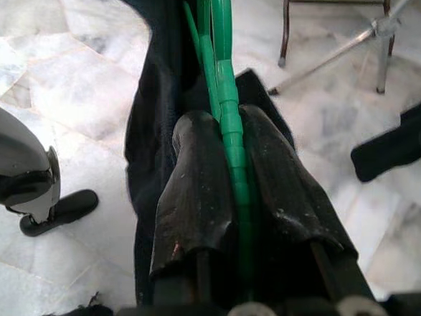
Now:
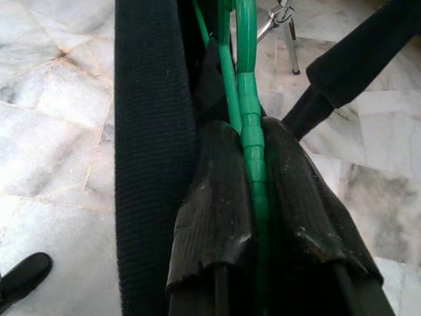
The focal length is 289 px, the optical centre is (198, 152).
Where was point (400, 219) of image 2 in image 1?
out of view
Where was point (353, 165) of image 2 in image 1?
[414, 204]
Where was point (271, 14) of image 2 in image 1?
[374, 24]
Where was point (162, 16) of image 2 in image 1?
moved
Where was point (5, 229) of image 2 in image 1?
[68, 161]
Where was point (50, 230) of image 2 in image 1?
[103, 174]
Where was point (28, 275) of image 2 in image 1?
[76, 205]
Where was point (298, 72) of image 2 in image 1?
[383, 92]
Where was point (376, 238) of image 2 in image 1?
[416, 288]
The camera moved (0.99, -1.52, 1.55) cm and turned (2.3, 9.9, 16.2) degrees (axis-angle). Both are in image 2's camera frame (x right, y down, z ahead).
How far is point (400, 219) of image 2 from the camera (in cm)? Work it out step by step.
In image 1: out of view, so can't triangulate
Depth by eye ≈ 90.6 cm
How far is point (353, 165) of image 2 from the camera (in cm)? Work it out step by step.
In image 1: (414, 204)
Lens distortion: small
With the camera's turn undone = (414, 204) rotated by (-2.3, -9.9, -16.2) degrees = (352, 160)
Shift in y = 160 - 165 = -5 px, too small to triangulate
Depth by eye ≈ 97.4 cm
